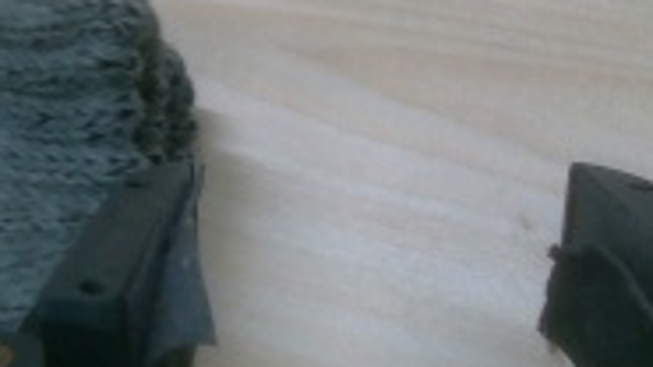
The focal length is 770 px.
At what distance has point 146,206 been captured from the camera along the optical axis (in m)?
0.086

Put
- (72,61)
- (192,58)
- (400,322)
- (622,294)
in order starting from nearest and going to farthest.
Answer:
(622,294)
(72,61)
(400,322)
(192,58)

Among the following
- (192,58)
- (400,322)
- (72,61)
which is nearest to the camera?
(72,61)

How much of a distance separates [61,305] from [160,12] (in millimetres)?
122

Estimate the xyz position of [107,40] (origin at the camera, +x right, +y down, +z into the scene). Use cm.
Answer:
(-3.4, -2.2, 11.8)

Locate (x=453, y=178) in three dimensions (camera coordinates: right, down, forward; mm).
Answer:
(25, -1, 154)

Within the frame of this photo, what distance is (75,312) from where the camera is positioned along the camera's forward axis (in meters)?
0.068

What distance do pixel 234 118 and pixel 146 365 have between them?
0.097 meters

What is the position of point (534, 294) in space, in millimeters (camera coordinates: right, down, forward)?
(39, 21, 144)

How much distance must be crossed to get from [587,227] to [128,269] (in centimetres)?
5.6

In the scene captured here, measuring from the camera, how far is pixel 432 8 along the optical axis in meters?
0.168

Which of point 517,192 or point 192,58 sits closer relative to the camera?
point 517,192

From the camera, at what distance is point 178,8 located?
17.7cm

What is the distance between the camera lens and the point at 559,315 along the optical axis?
10.4cm

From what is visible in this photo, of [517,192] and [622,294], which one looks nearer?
[622,294]

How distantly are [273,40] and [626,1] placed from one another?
0.076 meters

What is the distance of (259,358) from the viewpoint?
147 mm

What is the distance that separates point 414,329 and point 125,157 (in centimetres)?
6.3

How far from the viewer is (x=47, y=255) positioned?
11.6cm

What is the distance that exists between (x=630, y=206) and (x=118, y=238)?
0.056 metres

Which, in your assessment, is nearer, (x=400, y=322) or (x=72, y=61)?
(x=72, y=61)

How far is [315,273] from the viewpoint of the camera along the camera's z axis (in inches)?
5.94

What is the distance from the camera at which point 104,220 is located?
0.083 metres
